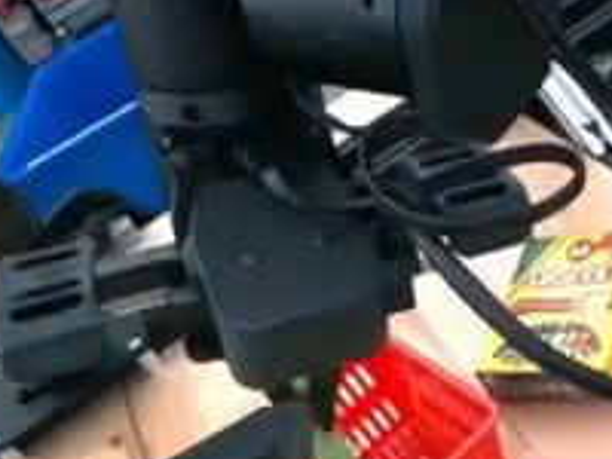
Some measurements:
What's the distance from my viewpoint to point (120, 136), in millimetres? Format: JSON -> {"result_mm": 1823}
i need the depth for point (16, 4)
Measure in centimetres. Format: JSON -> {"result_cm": 428.5}
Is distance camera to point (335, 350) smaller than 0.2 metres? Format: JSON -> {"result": false}
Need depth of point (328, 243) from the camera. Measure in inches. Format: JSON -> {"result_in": 11.6}
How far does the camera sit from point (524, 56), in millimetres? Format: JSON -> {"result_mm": 263}
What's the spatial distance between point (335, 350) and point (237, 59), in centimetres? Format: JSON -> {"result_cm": 8.9}
